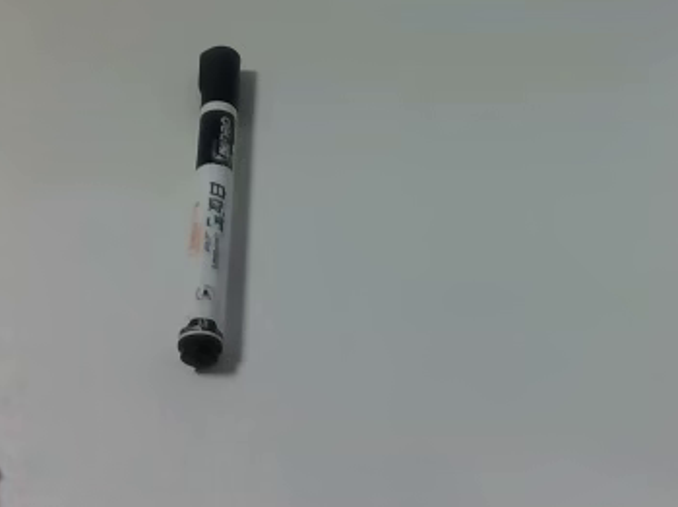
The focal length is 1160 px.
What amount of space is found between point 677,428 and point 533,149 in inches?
5.06

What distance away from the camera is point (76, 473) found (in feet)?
1.284

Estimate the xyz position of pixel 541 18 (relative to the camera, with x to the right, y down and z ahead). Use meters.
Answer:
(0.089, -0.104, 0.507)

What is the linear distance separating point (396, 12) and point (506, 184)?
0.354 ft

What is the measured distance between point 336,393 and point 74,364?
0.092 metres

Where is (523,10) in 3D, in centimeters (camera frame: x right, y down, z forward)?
(8.2, -10.8, 51.0)

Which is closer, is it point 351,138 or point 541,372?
point 541,372

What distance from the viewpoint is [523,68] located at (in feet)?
1.604

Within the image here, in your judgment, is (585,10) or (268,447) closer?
(268,447)

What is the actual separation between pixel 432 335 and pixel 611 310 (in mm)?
65

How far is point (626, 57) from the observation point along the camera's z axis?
49.0 cm

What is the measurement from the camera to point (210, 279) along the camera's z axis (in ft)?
1.361

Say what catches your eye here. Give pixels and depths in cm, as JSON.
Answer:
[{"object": "pen", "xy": [214, 209], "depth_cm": 43.2}]

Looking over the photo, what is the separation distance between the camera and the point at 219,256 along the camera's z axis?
0.422 metres

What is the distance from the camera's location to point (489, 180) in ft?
1.489

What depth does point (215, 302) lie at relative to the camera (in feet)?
1.347

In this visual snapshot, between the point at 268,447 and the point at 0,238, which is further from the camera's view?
the point at 0,238

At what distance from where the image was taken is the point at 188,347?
401mm
